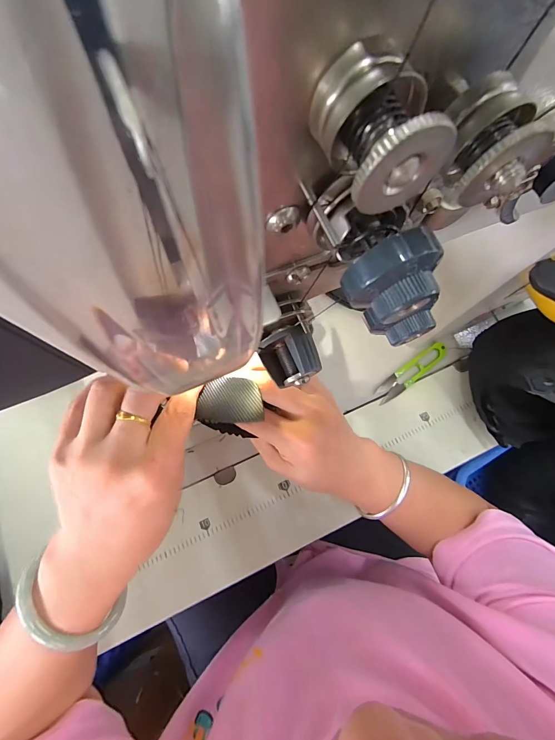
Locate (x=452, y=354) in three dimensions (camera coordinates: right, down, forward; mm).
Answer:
(240, -21, 470)

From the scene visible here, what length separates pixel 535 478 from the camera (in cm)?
74.8

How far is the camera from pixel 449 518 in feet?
1.074

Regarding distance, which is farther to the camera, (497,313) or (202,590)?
(497,313)

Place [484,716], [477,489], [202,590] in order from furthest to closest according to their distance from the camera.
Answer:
[477,489]
[202,590]
[484,716]

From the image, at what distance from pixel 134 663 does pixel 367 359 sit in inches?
27.59

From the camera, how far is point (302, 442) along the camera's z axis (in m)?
0.218

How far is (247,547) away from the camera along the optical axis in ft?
1.251

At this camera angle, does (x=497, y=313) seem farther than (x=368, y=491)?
Yes

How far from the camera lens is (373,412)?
443 mm

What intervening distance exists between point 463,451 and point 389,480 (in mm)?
202

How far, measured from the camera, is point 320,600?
33.5cm

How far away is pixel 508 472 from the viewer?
78.0 centimetres

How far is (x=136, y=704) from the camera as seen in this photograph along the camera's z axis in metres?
0.515

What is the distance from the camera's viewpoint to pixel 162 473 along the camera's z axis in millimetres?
191

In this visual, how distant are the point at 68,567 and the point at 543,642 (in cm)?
28.1

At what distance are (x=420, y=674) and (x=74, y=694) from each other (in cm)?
24.5

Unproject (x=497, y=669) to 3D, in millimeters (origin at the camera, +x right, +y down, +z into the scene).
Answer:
(131, 178, 204)

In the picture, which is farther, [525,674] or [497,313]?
[497,313]

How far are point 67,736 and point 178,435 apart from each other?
21.9 cm

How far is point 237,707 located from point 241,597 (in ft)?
0.868

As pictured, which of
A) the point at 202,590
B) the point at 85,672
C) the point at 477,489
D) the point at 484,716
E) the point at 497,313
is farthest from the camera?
the point at 477,489

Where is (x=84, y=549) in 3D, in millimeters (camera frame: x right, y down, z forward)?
(-110, 103, 196)
